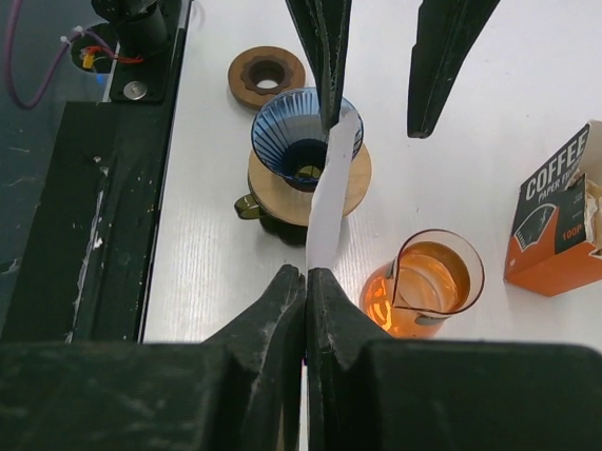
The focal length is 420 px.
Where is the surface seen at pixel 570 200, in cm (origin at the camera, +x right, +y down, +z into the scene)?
(25.3, -2.3, 37.7)

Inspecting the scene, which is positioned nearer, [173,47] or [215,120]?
[215,120]

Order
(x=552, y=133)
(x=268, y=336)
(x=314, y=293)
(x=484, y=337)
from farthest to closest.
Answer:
(x=552, y=133) > (x=484, y=337) > (x=314, y=293) > (x=268, y=336)

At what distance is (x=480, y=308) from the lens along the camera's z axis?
1.467ft

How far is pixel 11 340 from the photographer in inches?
16.52

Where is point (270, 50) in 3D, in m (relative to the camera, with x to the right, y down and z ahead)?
(-0.040, -0.232, 0.546)

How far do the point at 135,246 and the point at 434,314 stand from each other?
0.327 meters

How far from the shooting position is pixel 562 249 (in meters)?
0.365

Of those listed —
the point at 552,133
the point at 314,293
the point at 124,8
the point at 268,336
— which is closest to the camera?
the point at 268,336

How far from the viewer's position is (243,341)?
80mm

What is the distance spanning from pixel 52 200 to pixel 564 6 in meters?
0.789

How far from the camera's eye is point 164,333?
1.408 ft

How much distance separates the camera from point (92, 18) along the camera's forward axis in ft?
1.959

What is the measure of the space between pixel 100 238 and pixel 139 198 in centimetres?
6.2

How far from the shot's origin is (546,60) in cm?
59.2

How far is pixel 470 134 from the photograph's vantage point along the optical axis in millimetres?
536

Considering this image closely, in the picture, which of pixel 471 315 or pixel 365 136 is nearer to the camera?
pixel 471 315

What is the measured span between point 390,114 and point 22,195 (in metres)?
0.459

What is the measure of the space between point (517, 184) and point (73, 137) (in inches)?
21.86

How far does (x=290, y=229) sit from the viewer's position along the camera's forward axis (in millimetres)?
471

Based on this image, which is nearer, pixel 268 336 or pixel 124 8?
pixel 268 336

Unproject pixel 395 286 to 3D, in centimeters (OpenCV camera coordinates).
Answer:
(7.5, 4.8, 32.4)

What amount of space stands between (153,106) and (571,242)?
496 millimetres
